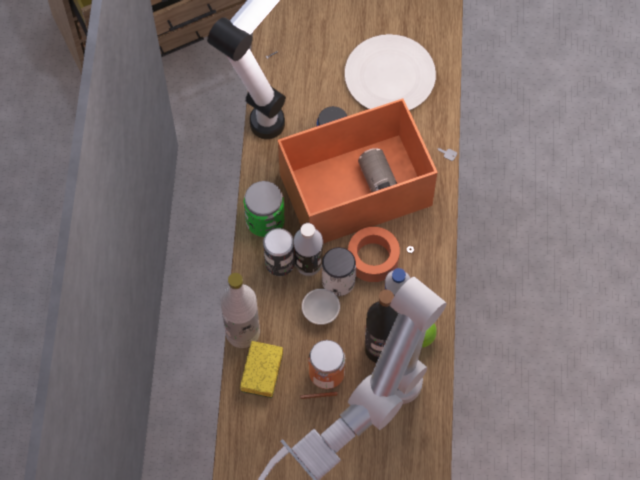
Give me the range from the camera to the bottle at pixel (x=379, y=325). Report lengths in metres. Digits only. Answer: 3.14
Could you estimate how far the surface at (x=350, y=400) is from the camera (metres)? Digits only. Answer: 2.98
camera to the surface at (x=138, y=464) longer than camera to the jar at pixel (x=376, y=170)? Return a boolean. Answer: True
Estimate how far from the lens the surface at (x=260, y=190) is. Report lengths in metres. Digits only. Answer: 3.36
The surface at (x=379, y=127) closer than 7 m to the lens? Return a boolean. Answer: True
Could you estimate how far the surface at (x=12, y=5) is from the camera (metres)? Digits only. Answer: 4.78
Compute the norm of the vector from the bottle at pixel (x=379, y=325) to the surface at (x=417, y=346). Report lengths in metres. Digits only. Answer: 0.12
